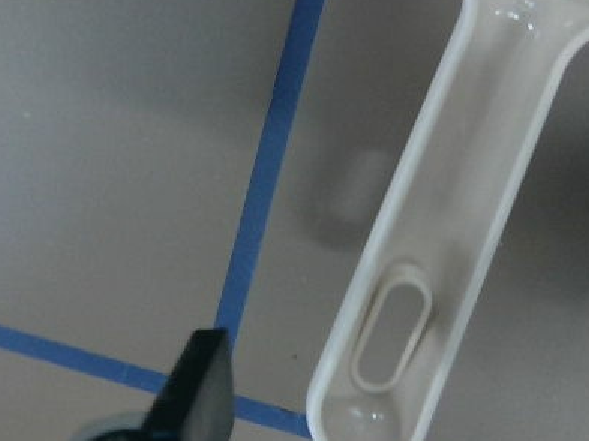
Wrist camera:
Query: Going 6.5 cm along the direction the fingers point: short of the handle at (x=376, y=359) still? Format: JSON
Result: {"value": true}
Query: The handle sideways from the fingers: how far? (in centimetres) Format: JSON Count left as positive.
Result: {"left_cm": 1.5}
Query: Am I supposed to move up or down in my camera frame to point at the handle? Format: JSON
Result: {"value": "down"}
